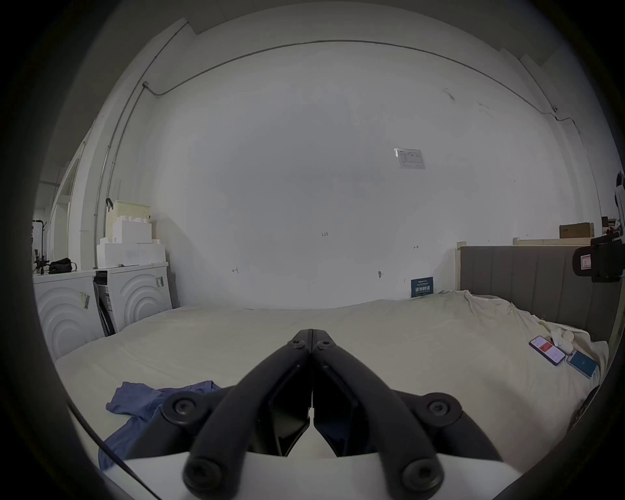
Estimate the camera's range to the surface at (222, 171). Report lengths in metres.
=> 1.228 m, roughly.
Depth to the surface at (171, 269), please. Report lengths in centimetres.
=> Around 129.0 cm.
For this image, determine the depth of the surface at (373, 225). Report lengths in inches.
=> The camera is 44.9 in from the surface at (373, 225).
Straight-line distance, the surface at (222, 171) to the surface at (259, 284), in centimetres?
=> I get 90.5 cm.
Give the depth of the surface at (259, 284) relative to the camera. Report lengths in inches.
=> 47.7 in or so.
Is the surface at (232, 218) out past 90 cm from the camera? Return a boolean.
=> True
